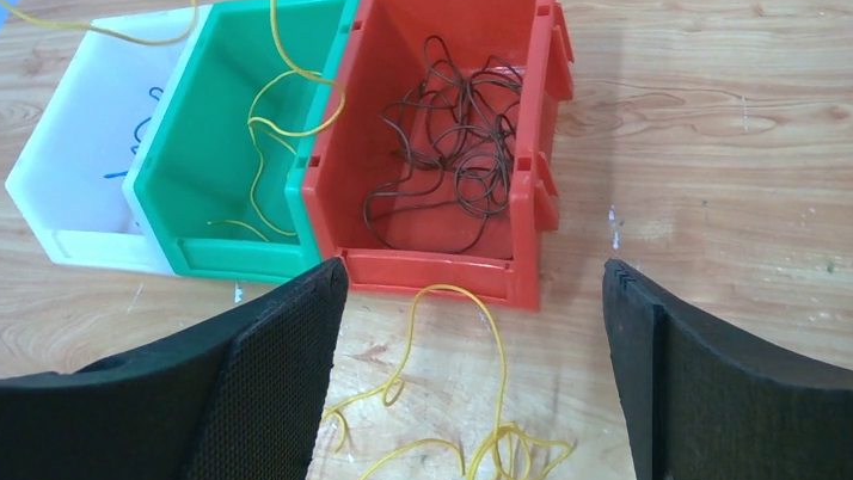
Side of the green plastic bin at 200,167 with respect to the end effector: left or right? left
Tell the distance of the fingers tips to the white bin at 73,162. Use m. 0.378 meters
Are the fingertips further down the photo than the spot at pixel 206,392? no
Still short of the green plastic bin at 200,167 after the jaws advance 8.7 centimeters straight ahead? yes
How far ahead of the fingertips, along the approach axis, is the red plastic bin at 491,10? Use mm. 202 millimeters
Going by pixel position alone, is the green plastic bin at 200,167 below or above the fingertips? above
